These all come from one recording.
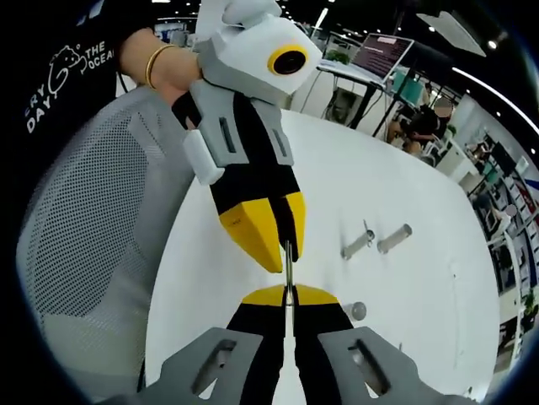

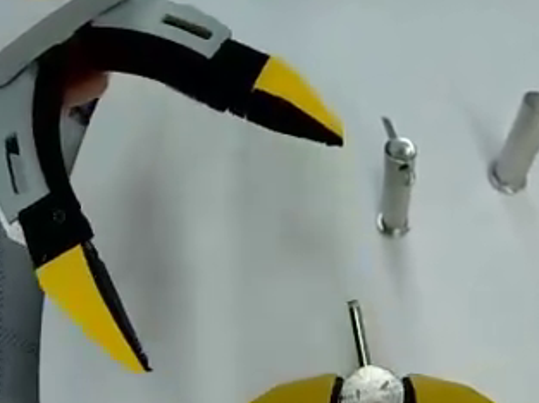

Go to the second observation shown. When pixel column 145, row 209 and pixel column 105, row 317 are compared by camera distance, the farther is pixel column 145, row 209.
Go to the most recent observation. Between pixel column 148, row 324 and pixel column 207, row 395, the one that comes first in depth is pixel column 207, row 395.
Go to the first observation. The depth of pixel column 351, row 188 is 329 mm.
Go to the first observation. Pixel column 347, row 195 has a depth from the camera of 315 mm.
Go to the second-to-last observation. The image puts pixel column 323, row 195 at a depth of 300 mm.
